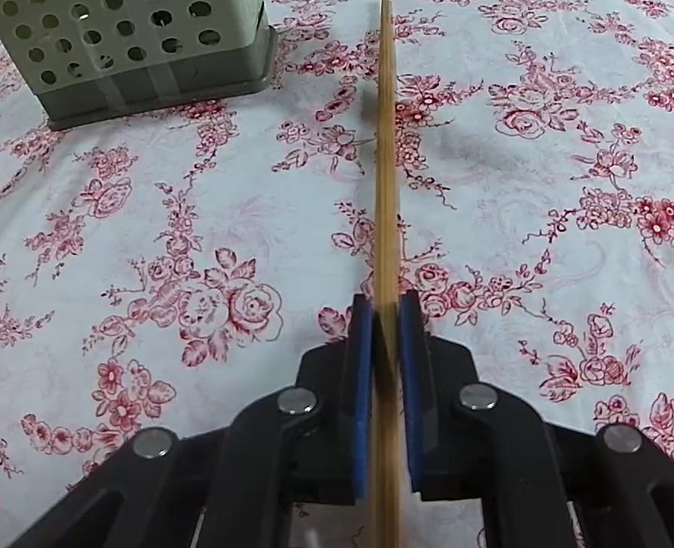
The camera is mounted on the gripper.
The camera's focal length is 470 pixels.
Query: What's the camera's distance to the surface at <190, 139>?
Result: 0.189 m
Query: The surface at <38, 60> — depth?
Result: 0.178 m
Query: Report the depth value at the surface at <99, 37>.
Result: 0.171 m
Query: i need the depth for the surface at <186, 362>
Result: 0.137 m
Query: Which is closer: the surface at <195, 96>, the surface at <424, 412>?
Result: The surface at <424, 412>
Query: Judging from the image, how far is the surface at <551, 380> from the surface at <186, 362>?
Result: 0.106 m
Query: Estimate depth: the surface at <551, 380>.
Result: 0.118 m
